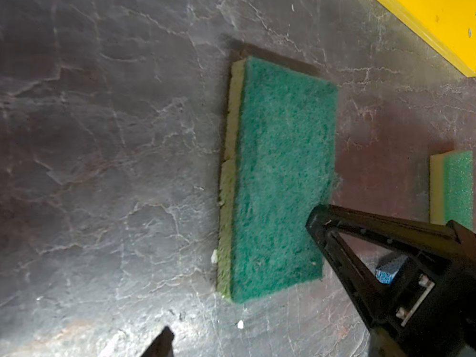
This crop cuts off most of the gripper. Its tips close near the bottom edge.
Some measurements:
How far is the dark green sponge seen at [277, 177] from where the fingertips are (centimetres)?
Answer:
9.5
